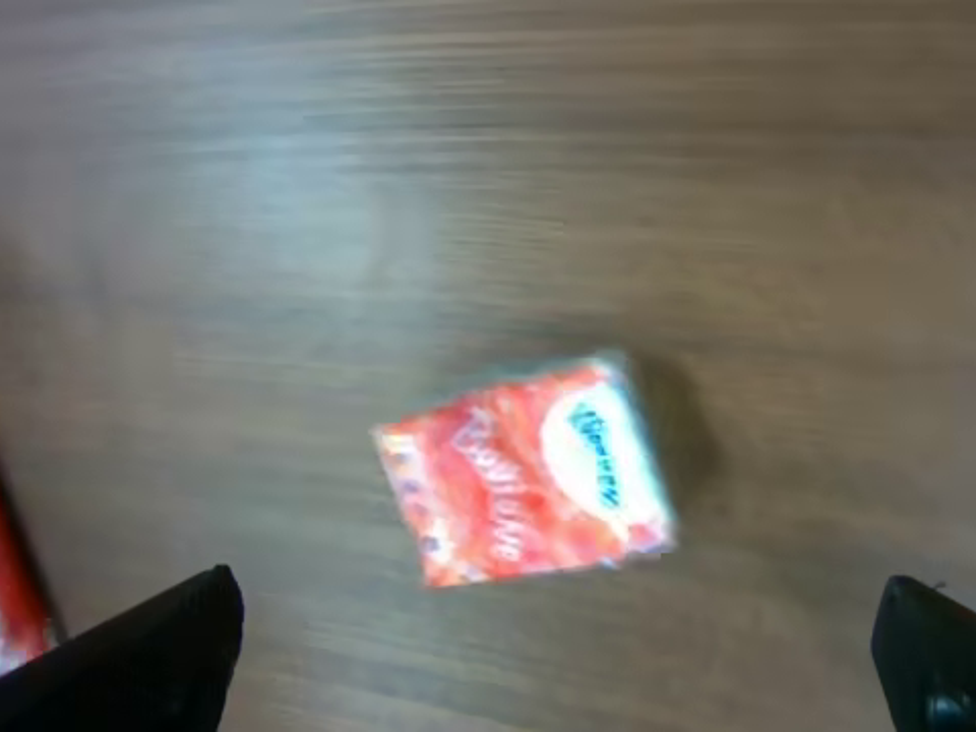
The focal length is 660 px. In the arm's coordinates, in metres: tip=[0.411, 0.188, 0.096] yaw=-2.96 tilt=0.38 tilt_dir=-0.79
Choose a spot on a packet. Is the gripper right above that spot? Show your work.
Packet: at (523, 472)
Spot straight below the gripper: (623, 466)
Error right in the image ≈ -0.027 m
Error up in the image ≈ -0.003 m
Image right, in the arm's axes = (cos(yaw), sin(yaw)) = (cos(-2.96), sin(-2.96)) = (-0.984, -0.181)
Image up, in the arm's axes = (-sin(yaw), cos(yaw)) = (0.181, -0.984)
Move = error right · image right + error up · image up = -0.027 · (-0.984, -0.181) + (-0.003) · (0.181, -0.984) = (0.026, 0.008) m
Goal = tip + move = (0.411, 0.188) + (0.026, 0.008) = (0.437, 0.196) m
Length of the move = √(0.026² + 0.008²) = 0.027 m
Lined up (within 0.02 m)? 0.027 ≥ 0.02, so no
